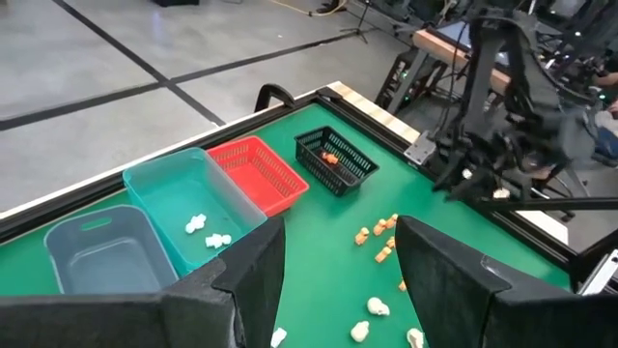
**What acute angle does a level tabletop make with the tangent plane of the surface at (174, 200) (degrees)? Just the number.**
2

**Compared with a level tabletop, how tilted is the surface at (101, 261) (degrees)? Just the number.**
0

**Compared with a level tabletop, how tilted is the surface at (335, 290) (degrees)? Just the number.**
0

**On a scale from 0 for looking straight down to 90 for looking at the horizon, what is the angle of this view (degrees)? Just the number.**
49

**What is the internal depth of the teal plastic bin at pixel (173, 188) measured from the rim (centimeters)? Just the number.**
5.6

